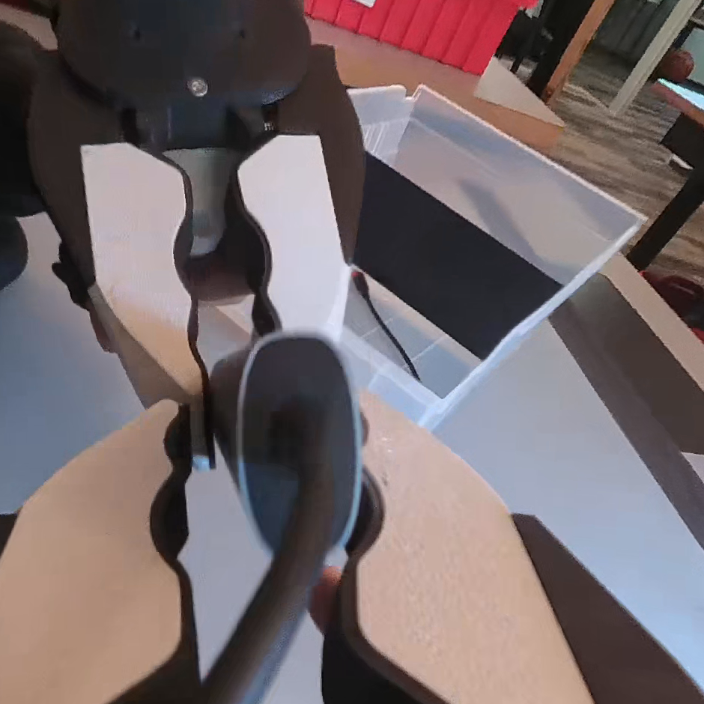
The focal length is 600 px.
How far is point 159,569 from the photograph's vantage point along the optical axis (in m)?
0.076

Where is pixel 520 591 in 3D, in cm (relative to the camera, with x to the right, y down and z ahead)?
(2.2, 3.3, 8.0)

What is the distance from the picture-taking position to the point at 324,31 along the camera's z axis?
80.4 cm

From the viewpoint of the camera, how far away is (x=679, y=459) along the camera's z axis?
1.539 feet

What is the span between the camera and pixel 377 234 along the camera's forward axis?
18.13 inches

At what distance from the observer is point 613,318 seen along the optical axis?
622 millimetres

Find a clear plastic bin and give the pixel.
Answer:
(568, 281)

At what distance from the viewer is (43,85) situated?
0.170 meters

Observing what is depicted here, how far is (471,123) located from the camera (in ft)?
1.785

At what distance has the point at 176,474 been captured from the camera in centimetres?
9.7
